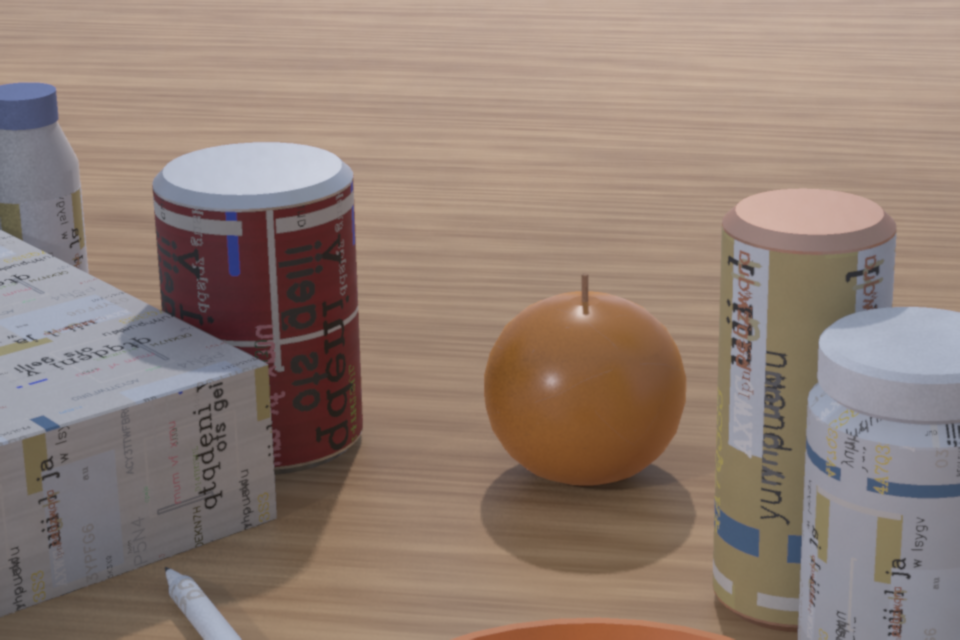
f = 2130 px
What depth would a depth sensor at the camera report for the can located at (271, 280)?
Depth: 76.5 cm.
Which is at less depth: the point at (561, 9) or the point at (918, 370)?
The point at (918, 370).
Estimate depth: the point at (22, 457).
It's 68.5 cm away.
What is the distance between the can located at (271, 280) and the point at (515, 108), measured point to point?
My estimate is 52.6 cm.
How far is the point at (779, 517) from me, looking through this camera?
Approximately 66.3 cm.
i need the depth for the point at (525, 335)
The camera is 76.0 cm from the point at (525, 335).
